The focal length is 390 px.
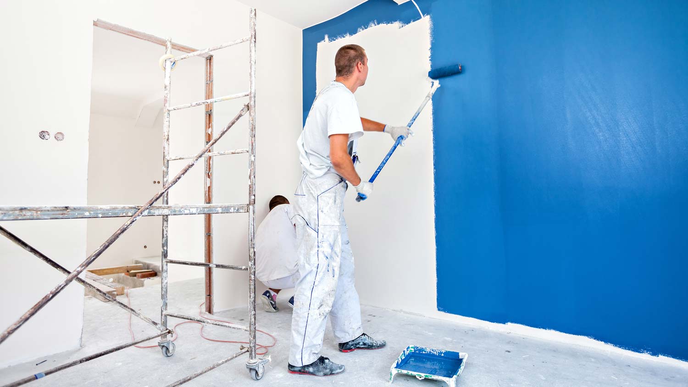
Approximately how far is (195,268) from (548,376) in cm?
364

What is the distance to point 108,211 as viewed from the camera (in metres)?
1.19

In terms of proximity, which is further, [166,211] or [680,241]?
[680,241]

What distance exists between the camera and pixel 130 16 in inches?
93.1

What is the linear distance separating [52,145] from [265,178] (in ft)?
4.66

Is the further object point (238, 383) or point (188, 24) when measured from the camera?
point (188, 24)

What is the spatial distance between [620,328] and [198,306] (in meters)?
2.68

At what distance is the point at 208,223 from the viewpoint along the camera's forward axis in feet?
9.26

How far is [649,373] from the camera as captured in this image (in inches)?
68.1

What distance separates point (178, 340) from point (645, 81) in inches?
109

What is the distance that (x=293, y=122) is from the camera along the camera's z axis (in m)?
3.37

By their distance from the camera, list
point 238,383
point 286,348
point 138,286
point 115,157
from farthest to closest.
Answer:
point 115,157 → point 138,286 → point 286,348 → point 238,383

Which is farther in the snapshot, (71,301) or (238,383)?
(71,301)

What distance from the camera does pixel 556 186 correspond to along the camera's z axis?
6.95ft

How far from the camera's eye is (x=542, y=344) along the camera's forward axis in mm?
2090

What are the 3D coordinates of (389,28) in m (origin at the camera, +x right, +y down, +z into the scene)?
(0.33, -1.22, 2.86)

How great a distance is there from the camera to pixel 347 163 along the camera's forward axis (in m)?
1.70

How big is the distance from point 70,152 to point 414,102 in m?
2.10

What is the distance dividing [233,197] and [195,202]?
1.42 metres

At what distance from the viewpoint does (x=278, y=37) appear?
328 centimetres

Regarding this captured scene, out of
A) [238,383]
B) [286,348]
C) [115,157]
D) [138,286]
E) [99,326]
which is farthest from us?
[115,157]

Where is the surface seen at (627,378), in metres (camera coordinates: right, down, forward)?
(1.23, 0.80, 1.68)

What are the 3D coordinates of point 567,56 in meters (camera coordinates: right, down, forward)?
(1.21, -0.74, 2.11)
